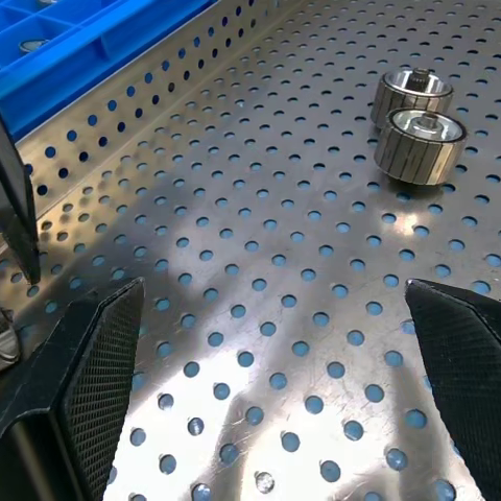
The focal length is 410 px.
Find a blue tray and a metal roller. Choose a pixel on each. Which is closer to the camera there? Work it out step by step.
Blue tray: at (93, 36), depth ~ 21.2 cm
Metal roller: at (421, 145), depth ~ 17.1 cm
Comparison: 17.1 < 21.2
Closer: metal roller
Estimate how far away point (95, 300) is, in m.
0.081
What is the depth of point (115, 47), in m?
0.227
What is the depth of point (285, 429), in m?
0.139
